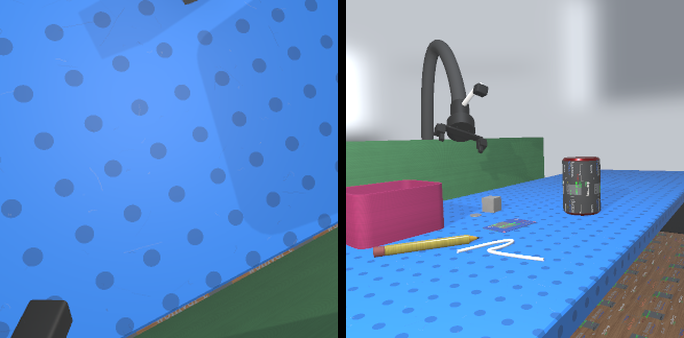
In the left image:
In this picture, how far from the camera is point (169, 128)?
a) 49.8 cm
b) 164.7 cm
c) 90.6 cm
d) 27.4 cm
d

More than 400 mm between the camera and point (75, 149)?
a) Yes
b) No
b

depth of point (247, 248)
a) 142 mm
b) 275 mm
b

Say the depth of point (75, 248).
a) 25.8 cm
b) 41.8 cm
a

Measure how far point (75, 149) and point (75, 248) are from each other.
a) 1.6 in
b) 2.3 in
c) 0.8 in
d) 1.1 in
b

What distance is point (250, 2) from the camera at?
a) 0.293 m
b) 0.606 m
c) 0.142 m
a

